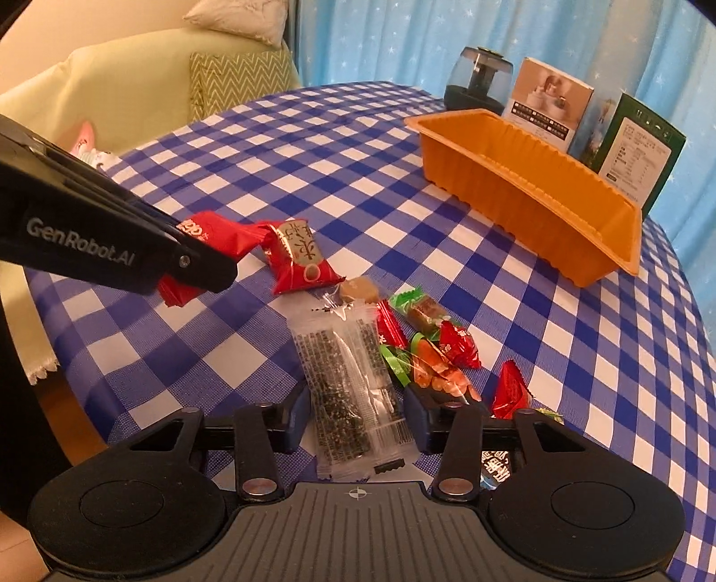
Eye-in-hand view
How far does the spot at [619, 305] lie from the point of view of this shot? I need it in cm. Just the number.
27.6
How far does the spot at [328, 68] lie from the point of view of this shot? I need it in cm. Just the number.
113.3
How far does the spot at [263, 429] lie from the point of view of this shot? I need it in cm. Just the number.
7.9
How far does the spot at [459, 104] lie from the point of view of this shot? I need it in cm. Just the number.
54.9
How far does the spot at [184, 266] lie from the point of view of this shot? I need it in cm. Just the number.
10.5
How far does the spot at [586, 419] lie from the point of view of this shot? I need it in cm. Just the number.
18.5
